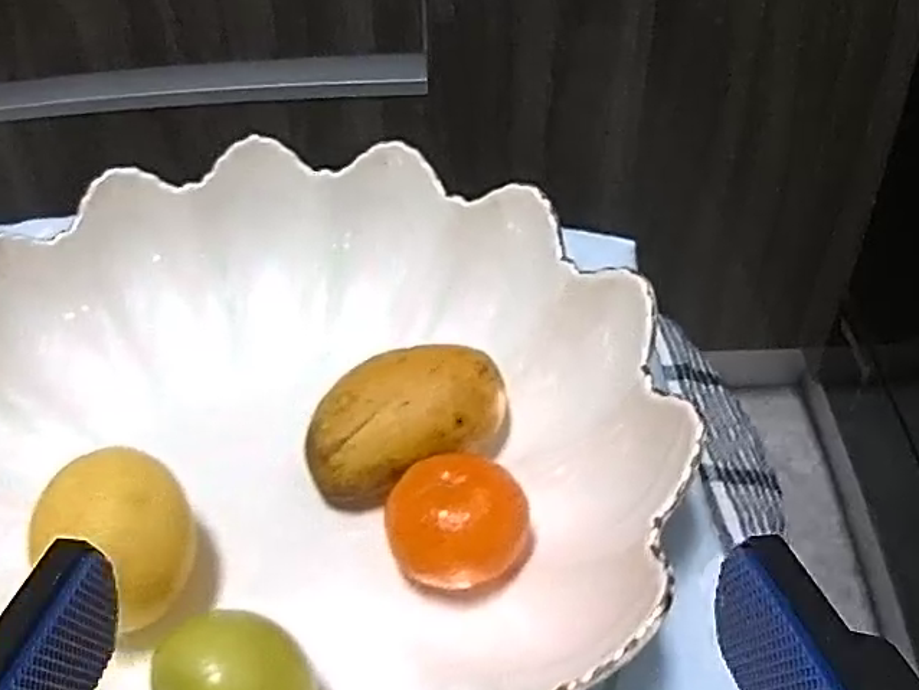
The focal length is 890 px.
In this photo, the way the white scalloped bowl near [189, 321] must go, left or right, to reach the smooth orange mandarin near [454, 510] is right.
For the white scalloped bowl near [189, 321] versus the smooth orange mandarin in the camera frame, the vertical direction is up.
